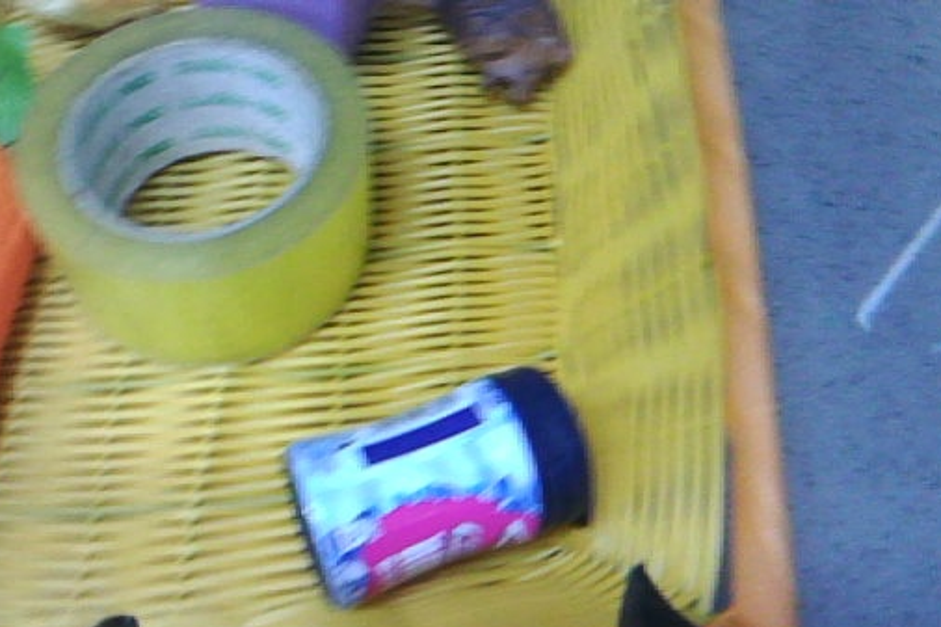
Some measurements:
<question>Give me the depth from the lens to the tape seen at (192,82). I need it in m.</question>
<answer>Approximately 0.319 m.</answer>
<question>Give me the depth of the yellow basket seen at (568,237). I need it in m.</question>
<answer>Approximately 0.324 m.</answer>
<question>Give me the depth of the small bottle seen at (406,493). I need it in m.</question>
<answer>Approximately 0.237 m.</answer>
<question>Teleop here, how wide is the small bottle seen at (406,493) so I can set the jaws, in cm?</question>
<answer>Around 4.2 cm across.</answer>
